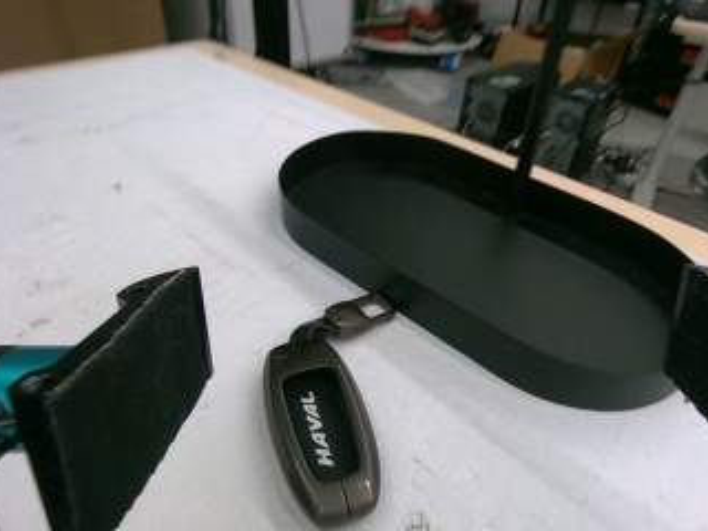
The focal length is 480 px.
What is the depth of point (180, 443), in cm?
20.7
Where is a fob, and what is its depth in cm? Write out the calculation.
Location: (317, 417)
Opposite edges: (274, 447), (366, 416)
Size in pixels = sqrt((366 - 274)^2 + (447 - 416)^2) = 97 px
Physical size ≈ 3.9 cm
Depth = focal length * physical size / size in pixels = 480 * 3.9 / 97 = 19.3 cm
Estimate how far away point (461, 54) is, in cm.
304.1
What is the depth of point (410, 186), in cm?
39.6
